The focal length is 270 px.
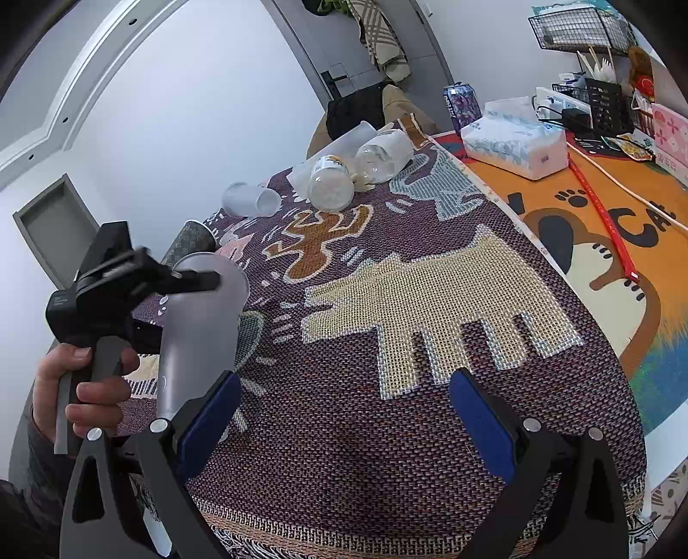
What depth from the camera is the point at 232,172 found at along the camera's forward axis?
67.60 inches

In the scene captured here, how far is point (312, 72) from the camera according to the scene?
1236mm

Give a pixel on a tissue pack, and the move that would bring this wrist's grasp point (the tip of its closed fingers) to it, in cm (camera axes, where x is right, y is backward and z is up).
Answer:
(516, 142), offset (19.9, -9.0, 21.3)

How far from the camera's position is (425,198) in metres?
0.28

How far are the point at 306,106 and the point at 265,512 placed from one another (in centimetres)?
190.1

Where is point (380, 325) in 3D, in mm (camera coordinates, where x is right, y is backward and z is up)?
(25, -181, -21)

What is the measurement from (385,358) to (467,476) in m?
0.09

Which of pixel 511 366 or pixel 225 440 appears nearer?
pixel 511 366

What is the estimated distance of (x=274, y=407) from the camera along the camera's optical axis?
169 millimetres

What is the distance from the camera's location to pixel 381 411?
0.14 m

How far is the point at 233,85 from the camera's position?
1258 mm

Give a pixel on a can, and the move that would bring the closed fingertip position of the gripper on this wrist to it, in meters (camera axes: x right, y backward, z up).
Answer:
(462, 105), offset (0.219, -0.228, 0.386)

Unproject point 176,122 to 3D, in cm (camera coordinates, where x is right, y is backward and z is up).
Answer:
(-127.1, -138.0, 130.7)

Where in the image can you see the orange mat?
(602,240)

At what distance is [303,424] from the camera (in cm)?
15.2

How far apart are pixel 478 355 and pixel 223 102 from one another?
2048 mm

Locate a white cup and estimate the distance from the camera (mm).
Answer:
(249, 199), 481 mm

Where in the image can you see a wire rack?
(576, 30)

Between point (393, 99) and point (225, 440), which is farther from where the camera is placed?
point (393, 99)

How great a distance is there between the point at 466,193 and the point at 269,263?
0.810 ft

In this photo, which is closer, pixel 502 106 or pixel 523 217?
pixel 523 217

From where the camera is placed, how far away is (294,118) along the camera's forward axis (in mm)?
1468
